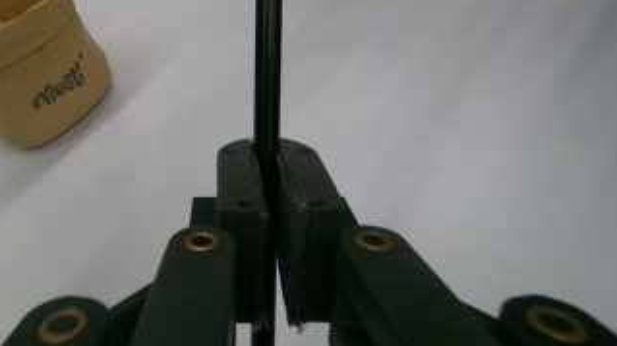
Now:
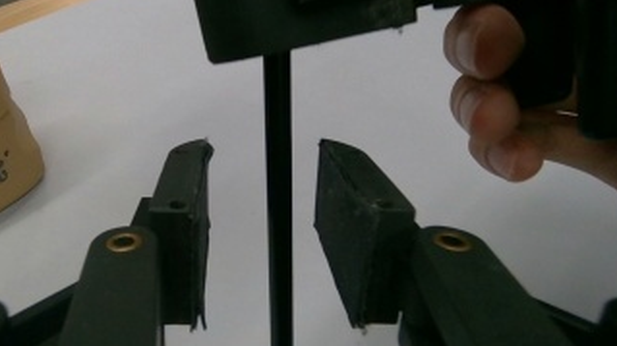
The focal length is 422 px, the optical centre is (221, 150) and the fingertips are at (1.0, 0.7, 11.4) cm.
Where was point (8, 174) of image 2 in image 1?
[85, 78]
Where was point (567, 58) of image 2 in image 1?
out of view
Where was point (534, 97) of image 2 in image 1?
out of view
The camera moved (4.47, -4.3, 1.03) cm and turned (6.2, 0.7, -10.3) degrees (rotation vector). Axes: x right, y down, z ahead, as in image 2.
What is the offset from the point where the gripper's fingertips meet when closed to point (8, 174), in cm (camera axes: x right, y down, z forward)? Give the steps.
Match in image 1: (85, 78)
Lens distortion: small
Without the rotation = (85, 78) rotated by (-6.2, -0.7, 10.3) degrees = (92, 101)
Disparity in x = 92 - 8 = 84 px
Pixels from centre = 92 - 221 = -129 px
Depth = (focal length · move right - pixels from centre · move ahead) / disparity = (422 · 4.47 - (-129) · 1.03) / 84 = (1886.34 - (-132.87)) / 84 = 2019.21 / 84 = 24.0 cm
Right of the camera = (x - centre x) · depth / focal length = (8 - 221) · 24.0 / 422 = -12.1 cm
Down from the camera = (y - centre y) · depth / focal length = (174 - 150) · 24.0 / 422 = 1.4 cm
Offset = (right, down, depth) - fingertips = (-12.1, 1.4, 24.0) - (1.0, 0.7, 11.4) = (-13.1, 0.7, 12.6) cm
Would closing now pinch that exact spot? no
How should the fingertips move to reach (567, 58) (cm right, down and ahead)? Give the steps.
Match in image 1: out of view, so can't triangulate
Depth by eye ≈ 13.9 cm
Right of the camera = (x - centre x) · depth / focal length = (567 - 221) · 13.9 / 422 = 11.4 cm
Down from the camera = (y - centre y) · depth / focal length = (58 - 150) · 13.9 / 422 = -3.0 cm
Offset = (right, down, depth) - fingertips = (11.4, -3.0, 13.9) - (1.0, 0.7, 11.4) = (10.4, -3.7, 2.5) cm
Would closing now pinch that exact spot? no
